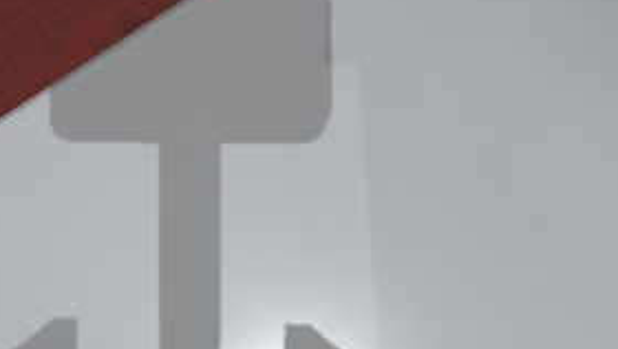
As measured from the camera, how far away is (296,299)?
10.64 inches

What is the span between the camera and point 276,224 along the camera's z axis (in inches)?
10.71

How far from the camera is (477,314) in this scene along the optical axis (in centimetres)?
27.3

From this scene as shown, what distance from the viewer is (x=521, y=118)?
0.28 meters

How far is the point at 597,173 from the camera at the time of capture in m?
0.28

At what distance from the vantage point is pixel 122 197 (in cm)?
27.0

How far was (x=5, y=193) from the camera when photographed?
0.27m

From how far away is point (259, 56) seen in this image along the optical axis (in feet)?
0.91

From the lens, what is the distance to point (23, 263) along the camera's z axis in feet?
0.87
